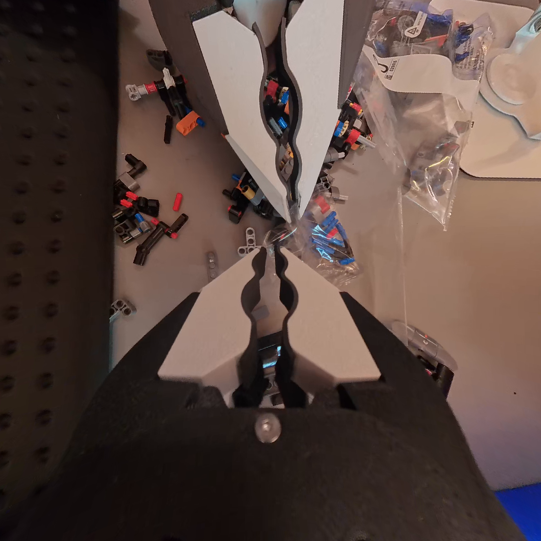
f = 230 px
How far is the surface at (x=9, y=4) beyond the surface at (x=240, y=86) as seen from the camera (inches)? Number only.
2.9
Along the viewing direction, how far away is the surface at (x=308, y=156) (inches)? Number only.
4.9
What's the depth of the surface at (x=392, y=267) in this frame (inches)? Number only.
8.4
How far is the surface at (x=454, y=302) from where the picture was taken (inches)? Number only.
8.6
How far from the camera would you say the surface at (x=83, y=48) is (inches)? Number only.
7.2
